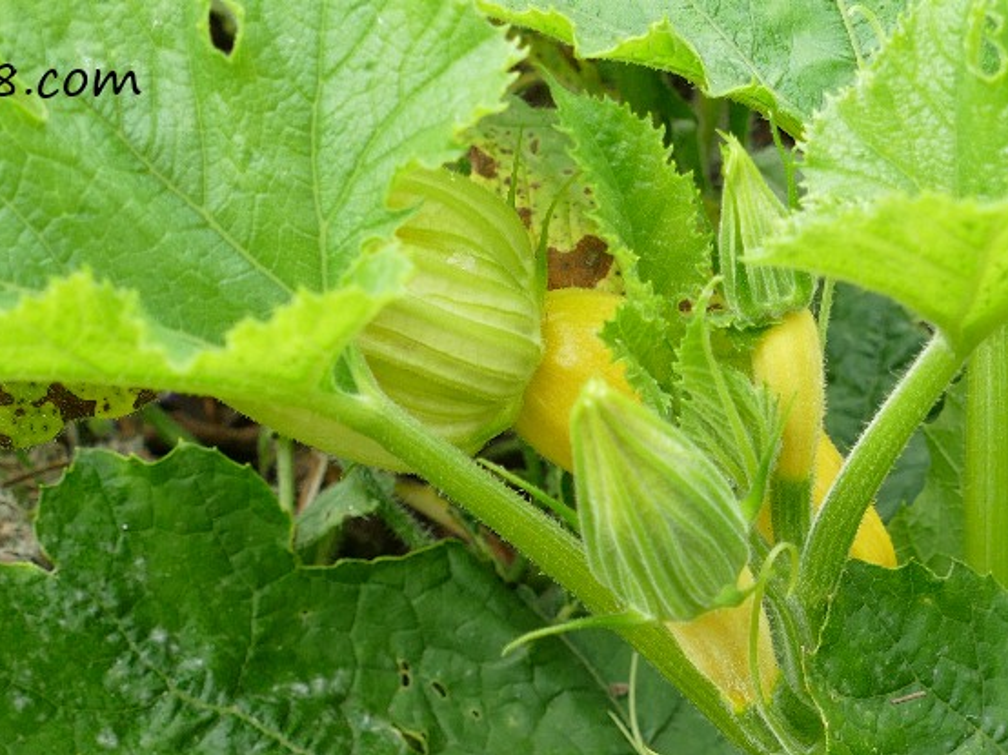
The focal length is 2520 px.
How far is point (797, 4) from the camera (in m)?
0.670
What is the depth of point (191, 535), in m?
0.700
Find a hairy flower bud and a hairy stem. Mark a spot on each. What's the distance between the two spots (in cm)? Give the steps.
Hairy flower bud: at (444, 321), depth: about 61.6 cm
Hairy stem: at (872, 468), depth: about 59.6 cm
Offset across the image: about 11.1 cm
Depth offset = 61.6 - 59.6 = 2.0 cm
Total distance = sqrt(offset across the image^2 + depth offset^2) = sqrt(11.1^2 + 2.0^2) = 11.3 cm
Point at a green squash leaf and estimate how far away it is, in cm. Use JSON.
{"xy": [288, 724], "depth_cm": 71.3}
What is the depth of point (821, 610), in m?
0.629
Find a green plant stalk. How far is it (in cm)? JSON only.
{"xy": [523, 537], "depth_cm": 61.6}
